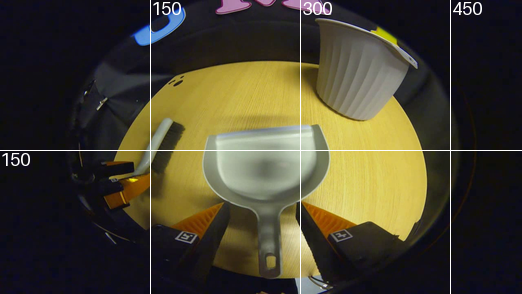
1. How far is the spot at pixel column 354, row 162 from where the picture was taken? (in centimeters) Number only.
18.9
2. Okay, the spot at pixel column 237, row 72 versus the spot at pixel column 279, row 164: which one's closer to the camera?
spot at pixel column 279, row 164
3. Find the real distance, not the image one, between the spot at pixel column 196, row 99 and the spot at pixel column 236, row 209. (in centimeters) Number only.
30.6
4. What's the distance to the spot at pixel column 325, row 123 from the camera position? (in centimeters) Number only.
22.5
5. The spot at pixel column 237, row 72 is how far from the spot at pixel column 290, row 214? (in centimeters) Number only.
41.9
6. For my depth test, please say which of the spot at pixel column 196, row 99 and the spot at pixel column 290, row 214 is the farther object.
spot at pixel column 196, row 99
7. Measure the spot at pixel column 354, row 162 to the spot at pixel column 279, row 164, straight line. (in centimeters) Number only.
13.8
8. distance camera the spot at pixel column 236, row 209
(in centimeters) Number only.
17.6
